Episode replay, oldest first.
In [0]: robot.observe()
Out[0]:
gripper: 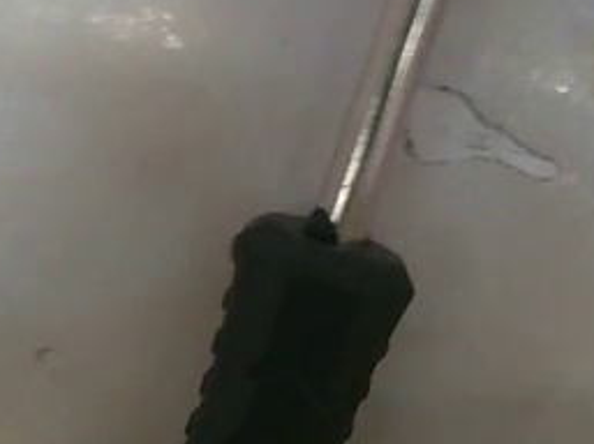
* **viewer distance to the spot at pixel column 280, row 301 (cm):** 7.5
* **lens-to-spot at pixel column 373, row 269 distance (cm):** 7.6
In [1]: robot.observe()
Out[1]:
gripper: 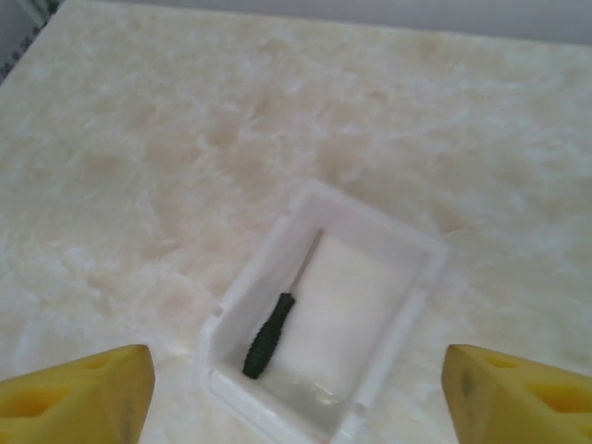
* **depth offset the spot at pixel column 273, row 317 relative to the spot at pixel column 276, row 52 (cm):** -14.8
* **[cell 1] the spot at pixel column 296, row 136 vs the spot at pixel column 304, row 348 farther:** spot at pixel column 296, row 136
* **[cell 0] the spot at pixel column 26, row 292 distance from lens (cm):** 8.9
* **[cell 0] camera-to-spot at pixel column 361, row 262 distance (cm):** 7.6
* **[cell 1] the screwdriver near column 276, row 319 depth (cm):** 31.2
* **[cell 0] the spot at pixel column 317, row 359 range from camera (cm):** 7.5
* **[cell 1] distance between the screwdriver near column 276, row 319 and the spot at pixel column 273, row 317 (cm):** 0.3
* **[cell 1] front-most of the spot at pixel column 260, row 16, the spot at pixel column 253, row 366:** spot at pixel column 253, row 366
